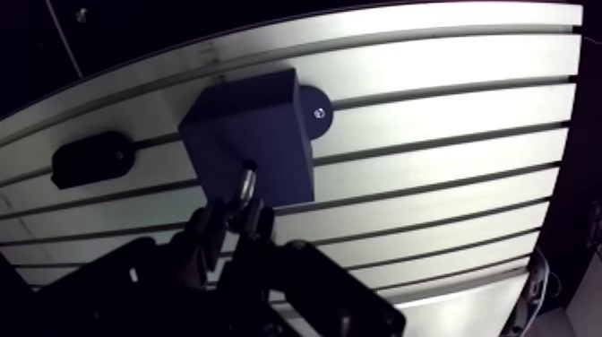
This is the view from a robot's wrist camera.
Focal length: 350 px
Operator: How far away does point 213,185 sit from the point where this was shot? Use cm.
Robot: 22.8 centimetres.
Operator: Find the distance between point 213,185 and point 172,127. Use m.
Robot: 0.088 metres.
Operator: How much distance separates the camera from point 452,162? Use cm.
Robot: 30.0 centimetres.
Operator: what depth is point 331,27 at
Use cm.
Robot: 23.3 centimetres.
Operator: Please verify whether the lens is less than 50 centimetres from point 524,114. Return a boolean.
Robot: True
